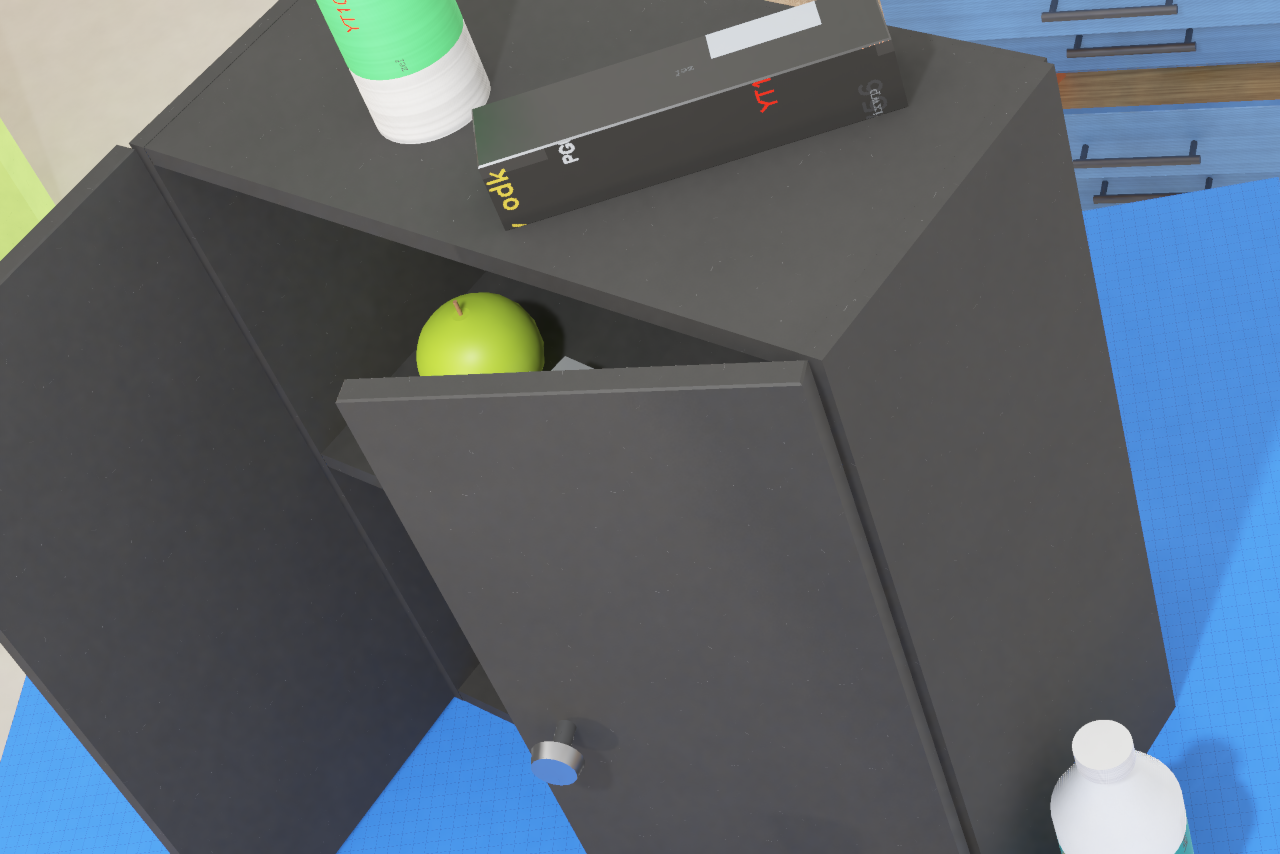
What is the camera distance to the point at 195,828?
4.260 ft

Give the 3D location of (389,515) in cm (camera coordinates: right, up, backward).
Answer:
(-15.5, -5.5, -136.1)

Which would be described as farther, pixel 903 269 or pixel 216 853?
pixel 216 853

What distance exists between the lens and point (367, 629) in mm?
1381

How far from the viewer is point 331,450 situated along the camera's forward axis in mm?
1297

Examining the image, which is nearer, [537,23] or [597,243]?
[597,243]

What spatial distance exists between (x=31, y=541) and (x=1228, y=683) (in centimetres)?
69.5

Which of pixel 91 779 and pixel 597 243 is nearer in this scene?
pixel 597 243

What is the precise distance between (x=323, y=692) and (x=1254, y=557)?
58.5 cm

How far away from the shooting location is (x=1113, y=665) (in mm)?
1217

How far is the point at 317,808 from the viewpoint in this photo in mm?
1385

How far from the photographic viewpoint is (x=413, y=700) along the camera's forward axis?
143.8cm

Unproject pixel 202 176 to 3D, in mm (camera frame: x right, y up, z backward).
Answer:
(-222, 127, -1113)

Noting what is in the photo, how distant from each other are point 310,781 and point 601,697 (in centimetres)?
35.2

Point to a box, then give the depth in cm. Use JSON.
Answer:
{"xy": [686, 108], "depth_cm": 96.4}

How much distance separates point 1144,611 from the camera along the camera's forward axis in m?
1.231

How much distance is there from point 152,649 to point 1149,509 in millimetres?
634

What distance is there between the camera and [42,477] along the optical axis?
3.733 ft
